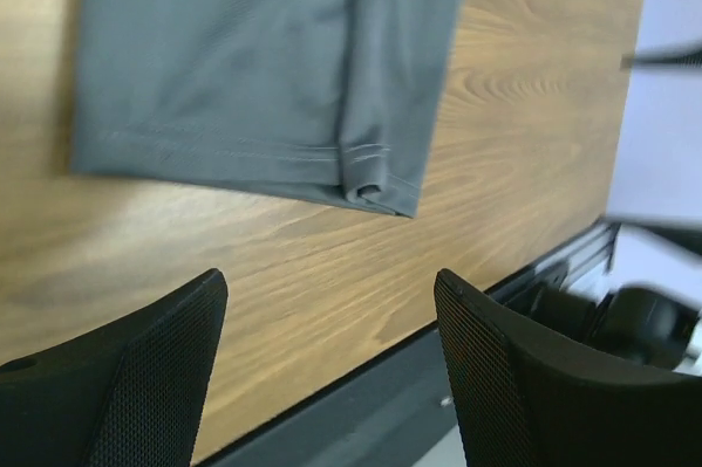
From the viewpoint of this photo, the dark grey t-shirt at (256, 64) is 7.8 in away.
The left/right gap between the gripper fingers and the dark grey t-shirt at (256, 64) measures 1.3 in left.
